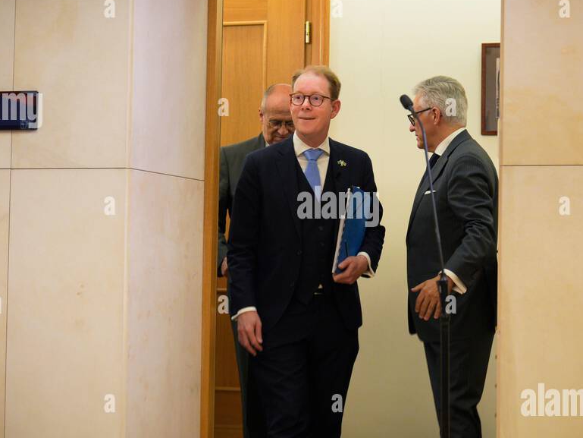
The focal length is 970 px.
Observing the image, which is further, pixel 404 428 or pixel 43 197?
pixel 404 428

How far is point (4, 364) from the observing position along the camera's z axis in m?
3.01

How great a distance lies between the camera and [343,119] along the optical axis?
4572mm

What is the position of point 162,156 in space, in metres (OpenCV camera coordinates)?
(-0.41, -0.20, 3.13)

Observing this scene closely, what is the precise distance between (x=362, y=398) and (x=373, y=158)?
113 cm

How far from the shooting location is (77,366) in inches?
116

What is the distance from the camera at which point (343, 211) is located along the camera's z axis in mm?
3339

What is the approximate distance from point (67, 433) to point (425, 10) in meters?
2.55

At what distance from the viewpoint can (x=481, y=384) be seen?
11.3 ft

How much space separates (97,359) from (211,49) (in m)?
1.18

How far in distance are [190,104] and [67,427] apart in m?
1.14

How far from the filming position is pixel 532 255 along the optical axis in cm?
278

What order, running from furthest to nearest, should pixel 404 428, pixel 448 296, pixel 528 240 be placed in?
pixel 404 428, pixel 448 296, pixel 528 240

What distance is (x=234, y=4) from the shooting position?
4.73 m

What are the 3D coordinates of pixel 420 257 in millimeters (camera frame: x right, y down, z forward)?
(474, 142, 3537)

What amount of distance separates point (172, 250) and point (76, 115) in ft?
1.75

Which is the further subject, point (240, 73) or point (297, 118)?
point (240, 73)

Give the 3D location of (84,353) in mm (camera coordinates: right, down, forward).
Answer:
(-624, 406, 2943)

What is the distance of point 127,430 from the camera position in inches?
114

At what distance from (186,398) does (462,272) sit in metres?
1.02

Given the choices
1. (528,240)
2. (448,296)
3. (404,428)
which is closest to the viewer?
(528,240)

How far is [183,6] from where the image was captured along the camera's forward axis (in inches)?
129

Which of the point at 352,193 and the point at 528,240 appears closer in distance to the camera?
the point at 528,240
